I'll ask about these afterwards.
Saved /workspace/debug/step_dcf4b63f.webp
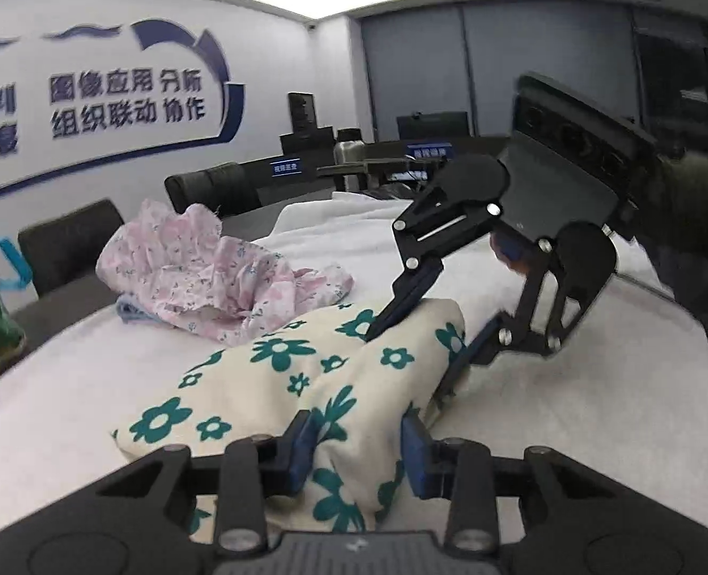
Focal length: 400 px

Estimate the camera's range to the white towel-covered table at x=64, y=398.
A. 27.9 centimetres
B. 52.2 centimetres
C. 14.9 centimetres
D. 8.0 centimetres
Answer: A. 27.9 centimetres
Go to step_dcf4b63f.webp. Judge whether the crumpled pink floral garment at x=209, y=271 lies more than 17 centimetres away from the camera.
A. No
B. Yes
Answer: B. Yes
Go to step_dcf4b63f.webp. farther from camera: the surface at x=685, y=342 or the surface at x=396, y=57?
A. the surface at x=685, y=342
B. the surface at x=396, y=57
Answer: B. the surface at x=396, y=57
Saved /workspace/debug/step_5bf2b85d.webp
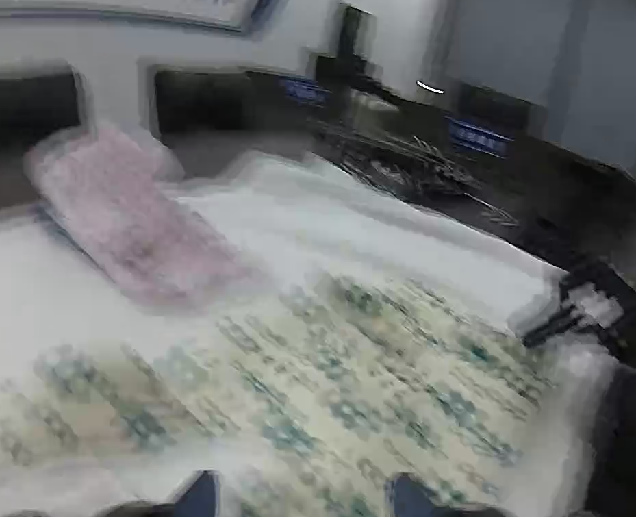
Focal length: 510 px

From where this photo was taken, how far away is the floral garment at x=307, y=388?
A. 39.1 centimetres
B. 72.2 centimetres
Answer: A. 39.1 centimetres
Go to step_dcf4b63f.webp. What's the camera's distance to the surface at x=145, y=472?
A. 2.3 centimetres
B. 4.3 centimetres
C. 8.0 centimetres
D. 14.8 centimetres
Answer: C. 8.0 centimetres
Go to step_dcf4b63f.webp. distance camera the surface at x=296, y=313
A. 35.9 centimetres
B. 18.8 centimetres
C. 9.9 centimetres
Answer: A. 35.9 centimetres
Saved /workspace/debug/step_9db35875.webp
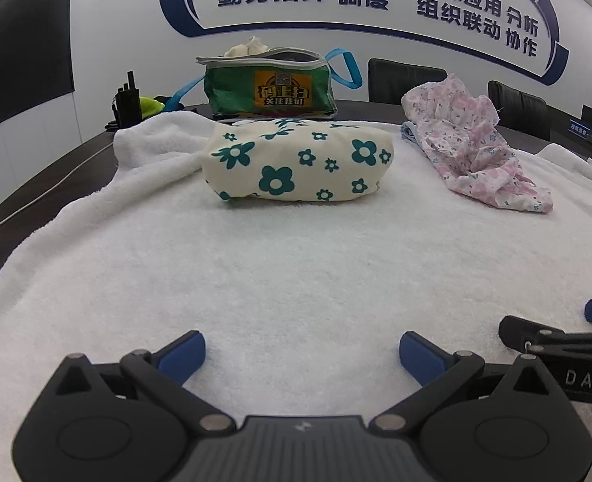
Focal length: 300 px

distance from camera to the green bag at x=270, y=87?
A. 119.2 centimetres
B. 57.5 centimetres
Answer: B. 57.5 centimetres
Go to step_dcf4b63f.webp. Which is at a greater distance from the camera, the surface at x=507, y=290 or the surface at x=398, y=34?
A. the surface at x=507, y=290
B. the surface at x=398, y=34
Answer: B. the surface at x=398, y=34
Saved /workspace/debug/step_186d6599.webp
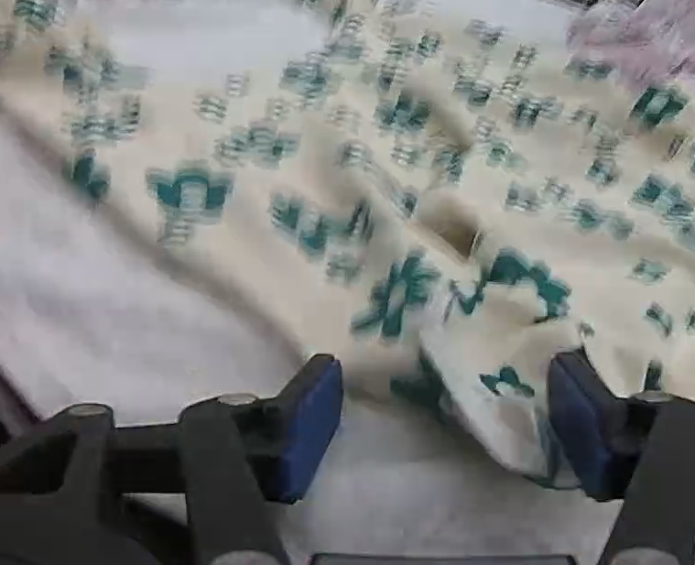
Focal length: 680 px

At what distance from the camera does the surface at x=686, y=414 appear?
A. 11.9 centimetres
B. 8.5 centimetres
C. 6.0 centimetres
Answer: B. 8.5 centimetres
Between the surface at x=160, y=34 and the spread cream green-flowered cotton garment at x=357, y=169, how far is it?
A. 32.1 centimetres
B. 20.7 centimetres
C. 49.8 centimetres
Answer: B. 20.7 centimetres
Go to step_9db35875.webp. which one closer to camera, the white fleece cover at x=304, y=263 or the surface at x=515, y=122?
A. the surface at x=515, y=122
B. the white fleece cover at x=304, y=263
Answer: B. the white fleece cover at x=304, y=263
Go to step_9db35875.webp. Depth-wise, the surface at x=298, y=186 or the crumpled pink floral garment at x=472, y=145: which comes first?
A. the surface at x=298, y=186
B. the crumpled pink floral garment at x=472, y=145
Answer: A. the surface at x=298, y=186
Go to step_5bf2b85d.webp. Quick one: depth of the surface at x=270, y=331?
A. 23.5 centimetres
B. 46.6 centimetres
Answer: B. 46.6 centimetres
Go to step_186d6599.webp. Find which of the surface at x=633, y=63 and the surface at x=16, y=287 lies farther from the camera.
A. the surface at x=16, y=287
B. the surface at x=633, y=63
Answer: B. the surface at x=633, y=63
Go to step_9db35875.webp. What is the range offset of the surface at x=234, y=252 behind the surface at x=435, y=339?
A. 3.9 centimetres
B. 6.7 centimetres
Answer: B. 6.7 centimetres
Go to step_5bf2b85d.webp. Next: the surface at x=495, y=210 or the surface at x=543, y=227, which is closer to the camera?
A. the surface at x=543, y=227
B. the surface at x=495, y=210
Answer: A. the surface at x=543, y=227
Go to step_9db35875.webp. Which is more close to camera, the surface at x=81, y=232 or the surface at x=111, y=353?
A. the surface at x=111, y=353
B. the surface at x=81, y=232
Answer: A. the surface at x=111, y=353
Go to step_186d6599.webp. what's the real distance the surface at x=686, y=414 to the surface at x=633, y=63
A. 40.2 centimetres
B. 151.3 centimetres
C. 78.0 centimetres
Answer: A. 40.2 centimetres
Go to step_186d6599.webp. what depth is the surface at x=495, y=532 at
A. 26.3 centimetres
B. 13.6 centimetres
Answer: B. 13.6 centimetres
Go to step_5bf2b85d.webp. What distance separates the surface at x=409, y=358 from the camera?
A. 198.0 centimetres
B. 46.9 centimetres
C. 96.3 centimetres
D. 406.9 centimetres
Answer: B. 46.9 centimetres
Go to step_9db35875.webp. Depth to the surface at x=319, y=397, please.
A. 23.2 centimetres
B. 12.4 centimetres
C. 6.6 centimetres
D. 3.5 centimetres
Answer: B. 12.4 centimetres
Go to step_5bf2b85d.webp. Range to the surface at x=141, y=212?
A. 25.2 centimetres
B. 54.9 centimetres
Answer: B. 54.9 centimetres
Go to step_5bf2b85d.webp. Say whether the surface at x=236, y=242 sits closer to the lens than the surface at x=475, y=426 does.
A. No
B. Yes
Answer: A. No
